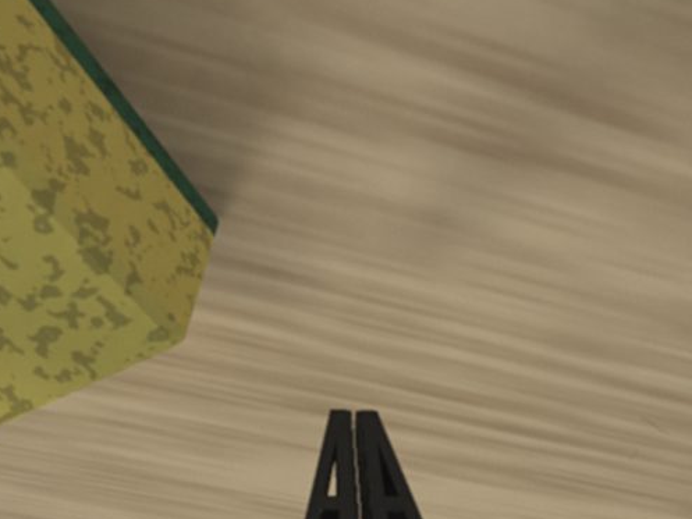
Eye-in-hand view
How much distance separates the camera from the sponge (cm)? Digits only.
7.4
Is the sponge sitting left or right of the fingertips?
left
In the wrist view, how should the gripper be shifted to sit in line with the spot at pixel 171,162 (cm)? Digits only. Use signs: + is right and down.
(-3.9, -4.7)
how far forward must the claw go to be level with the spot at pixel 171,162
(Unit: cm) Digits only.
2.7
